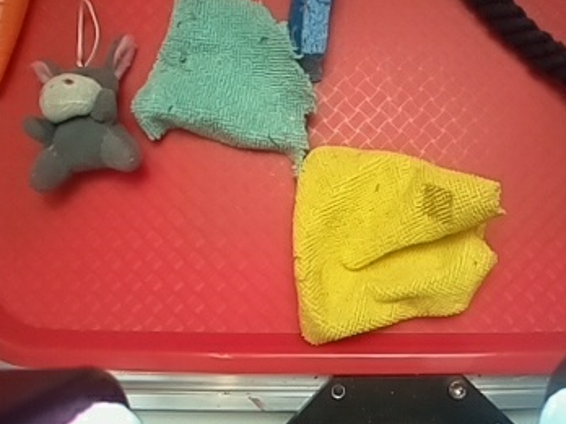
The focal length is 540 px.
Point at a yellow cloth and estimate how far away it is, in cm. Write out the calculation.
Location: (381, 241)
Edge pixels: (398, 153), (398, 322)
Size in the image = 322 − 153 = 169 px
True size ≈ 8.6 cm
Distance from the camera = focal length × true size / size in the image = 540 × 8.6 / 169 = 27.5 cm
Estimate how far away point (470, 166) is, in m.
0.29
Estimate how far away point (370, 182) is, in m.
0.27
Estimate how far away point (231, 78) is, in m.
0.29
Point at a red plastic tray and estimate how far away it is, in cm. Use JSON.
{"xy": [153, 296], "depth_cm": 29.2}
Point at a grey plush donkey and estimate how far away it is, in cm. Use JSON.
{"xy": [82, 119], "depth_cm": 28.3}
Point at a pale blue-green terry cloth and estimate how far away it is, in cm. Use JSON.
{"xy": [226, 70], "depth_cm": 29.0}
